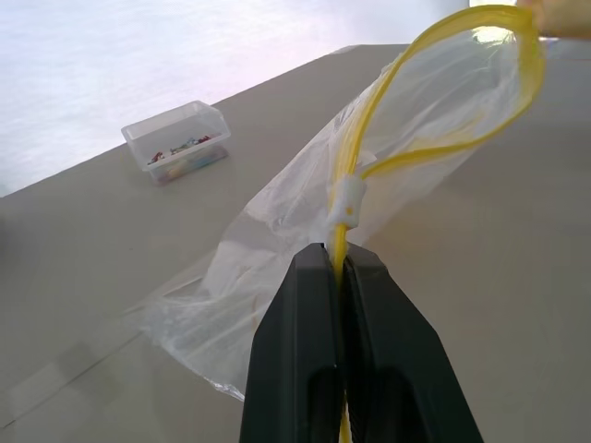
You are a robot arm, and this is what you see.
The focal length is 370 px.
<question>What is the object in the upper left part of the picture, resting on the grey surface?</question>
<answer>It is a small clear plastic box with some small colourful items inside.</answer>
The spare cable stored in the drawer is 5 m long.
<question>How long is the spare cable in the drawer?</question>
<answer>The spare cable is 5 m long.</answer>
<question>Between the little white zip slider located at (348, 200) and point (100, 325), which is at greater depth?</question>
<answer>point (100, 325)</answer>
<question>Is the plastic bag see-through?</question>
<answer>Yes, the bag is made of clear plastic.</answer>
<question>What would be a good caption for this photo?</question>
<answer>A black gripper works on the closure of a clear plastic bag above a grey table.</answer>
